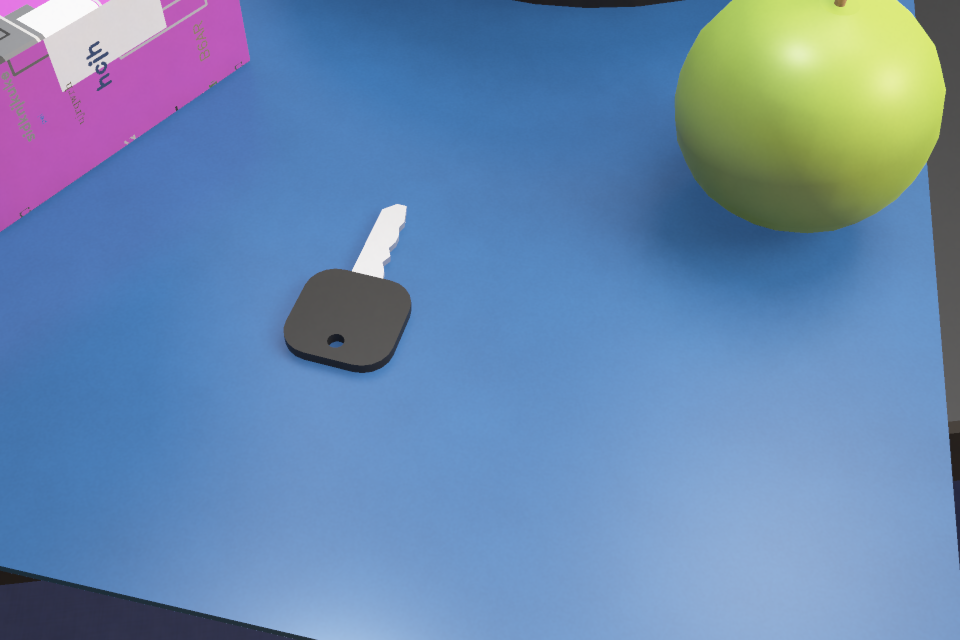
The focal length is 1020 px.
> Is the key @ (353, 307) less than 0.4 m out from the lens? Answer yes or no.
Yes
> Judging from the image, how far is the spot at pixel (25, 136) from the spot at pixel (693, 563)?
0.186 m
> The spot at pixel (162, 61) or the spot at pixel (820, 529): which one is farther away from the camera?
The spot at pixel (162, 61)
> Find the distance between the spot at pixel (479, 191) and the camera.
0.271 m
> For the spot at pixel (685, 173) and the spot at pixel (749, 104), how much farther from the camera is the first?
0.050 m
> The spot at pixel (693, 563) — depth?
0.205 m
